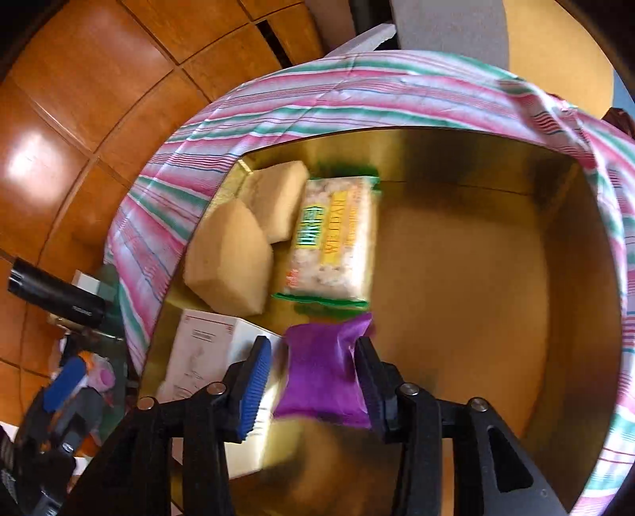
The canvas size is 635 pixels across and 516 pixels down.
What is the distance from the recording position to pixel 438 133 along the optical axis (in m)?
0.120

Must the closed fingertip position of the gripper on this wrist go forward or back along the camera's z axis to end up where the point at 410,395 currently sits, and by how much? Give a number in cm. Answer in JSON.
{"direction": "back", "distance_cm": 5.7}

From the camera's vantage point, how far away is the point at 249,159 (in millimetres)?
194

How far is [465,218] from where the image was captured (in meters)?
0.142

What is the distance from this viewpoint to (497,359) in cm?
10.4

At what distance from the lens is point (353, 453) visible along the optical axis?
0.116 m

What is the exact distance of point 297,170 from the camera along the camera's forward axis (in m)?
0.177

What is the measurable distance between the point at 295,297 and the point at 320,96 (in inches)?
11.67

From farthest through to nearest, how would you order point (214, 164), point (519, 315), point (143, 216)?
1. point (143, 216)
2. point (214, 164)
3. point (519, 315)

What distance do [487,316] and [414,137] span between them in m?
0.122

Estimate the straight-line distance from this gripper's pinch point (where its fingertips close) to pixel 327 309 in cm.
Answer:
3.5

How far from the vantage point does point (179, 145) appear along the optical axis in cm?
44.8

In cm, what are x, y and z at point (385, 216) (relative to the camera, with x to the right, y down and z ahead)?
(5.3, -4.4, 16.7)

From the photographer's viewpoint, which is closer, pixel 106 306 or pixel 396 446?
pixel 396 446

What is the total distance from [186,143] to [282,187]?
0.424 m

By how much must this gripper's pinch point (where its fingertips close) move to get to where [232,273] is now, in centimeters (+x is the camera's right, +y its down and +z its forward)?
(-4.7, -3.9, 0.6)

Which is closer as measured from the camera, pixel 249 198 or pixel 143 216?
pixel 249 198

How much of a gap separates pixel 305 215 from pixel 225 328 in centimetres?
9.5

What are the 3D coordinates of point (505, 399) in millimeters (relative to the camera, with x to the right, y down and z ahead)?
(110, 70, 93)

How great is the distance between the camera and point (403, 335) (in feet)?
0.438

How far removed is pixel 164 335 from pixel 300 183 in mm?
156

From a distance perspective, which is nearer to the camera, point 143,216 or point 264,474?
point 264,474

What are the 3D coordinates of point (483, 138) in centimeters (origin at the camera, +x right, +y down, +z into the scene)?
(10.7, -8.7, 10.6)

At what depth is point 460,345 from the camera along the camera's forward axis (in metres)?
0.117

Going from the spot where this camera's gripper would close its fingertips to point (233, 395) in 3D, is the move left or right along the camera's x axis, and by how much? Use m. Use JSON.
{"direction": "left", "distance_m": 0.030}

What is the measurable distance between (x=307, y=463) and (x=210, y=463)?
0.105 metres

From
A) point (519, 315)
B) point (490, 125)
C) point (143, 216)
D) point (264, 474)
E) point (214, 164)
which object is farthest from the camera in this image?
point (143, 216)
